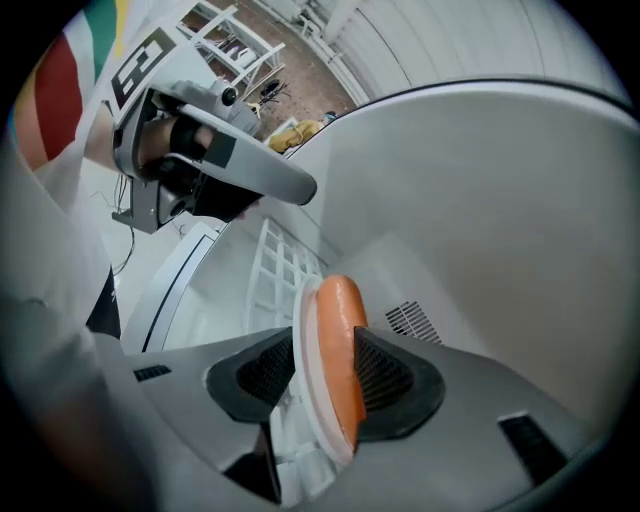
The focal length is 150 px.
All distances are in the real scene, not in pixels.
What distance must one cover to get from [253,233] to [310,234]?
90 millimetres

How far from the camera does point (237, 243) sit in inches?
8.79

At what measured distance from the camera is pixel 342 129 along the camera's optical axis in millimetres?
149

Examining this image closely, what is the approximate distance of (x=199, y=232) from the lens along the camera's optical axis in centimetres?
44.3

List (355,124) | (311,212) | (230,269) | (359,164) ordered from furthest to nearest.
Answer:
(230,269)
(311,212)
(359,164)
(355,124)

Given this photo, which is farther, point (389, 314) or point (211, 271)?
point (211, 271)

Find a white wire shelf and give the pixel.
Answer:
(272,269)

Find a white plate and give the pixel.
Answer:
(306,400)

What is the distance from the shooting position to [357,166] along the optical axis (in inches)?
7.12

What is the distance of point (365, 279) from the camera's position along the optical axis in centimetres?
24.5

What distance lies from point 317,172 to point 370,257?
16.3cm

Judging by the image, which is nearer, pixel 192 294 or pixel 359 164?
pixel 359 164

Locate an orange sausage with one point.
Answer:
(340, 340)

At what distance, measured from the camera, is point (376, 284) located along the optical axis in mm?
230

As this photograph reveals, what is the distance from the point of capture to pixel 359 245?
267mm

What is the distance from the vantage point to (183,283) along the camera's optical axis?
0.303m

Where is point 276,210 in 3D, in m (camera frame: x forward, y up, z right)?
(0.210, 0.063, -0.065)

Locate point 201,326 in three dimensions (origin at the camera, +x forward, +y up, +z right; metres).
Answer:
(0.242, -0.147, -0.243)

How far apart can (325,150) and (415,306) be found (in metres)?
0.232

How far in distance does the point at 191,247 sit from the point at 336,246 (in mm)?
450
